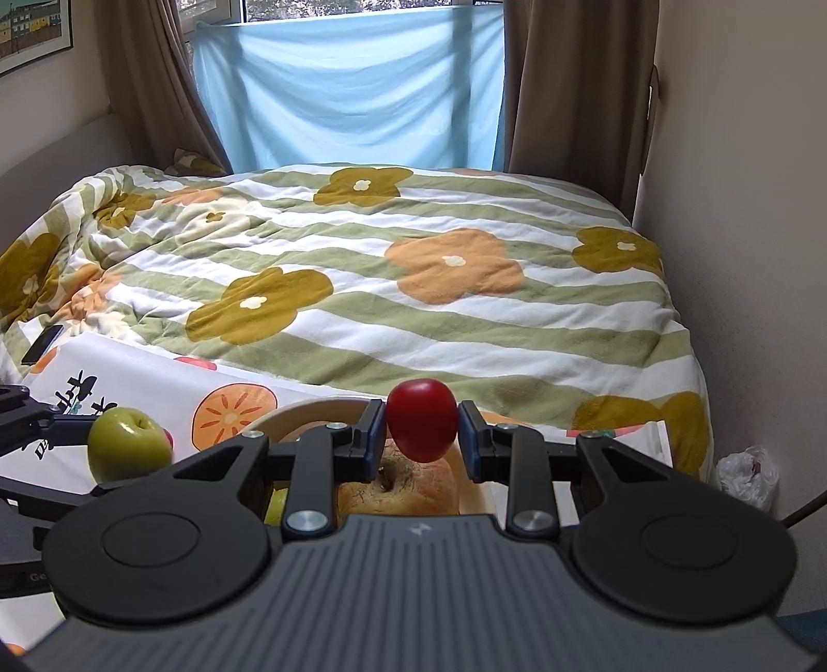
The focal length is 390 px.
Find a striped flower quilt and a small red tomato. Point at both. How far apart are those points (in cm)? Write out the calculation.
Striped flower quilt: at (413, 289), depth ≈ 72.5 cm
Small red tomato: at (422, 417), depth ≈ 13.2 cm
Offset across the image ≈ 8.9 cm
Depth offset = 72.5 - 13.2 = 59.3 cm
Distance = √(offset across the image² + depth offset²) = √(8.9² + 59.3²) = 60.0 cm
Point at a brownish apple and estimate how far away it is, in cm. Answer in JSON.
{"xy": [408, 490], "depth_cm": 19.2}
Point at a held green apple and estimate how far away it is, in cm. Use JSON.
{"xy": [129, 443], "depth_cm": 13.3}
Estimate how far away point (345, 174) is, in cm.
114.1
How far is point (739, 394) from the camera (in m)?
0.584
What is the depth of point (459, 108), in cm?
129.5
